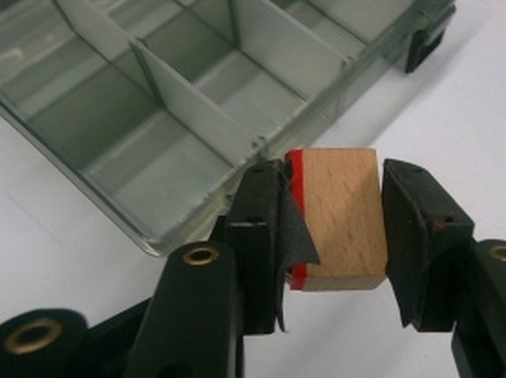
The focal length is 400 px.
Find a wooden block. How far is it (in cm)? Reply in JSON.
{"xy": [335, 179], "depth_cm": 9.7}
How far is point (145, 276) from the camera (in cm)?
15.9
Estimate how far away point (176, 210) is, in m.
0.168
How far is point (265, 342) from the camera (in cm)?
15.5
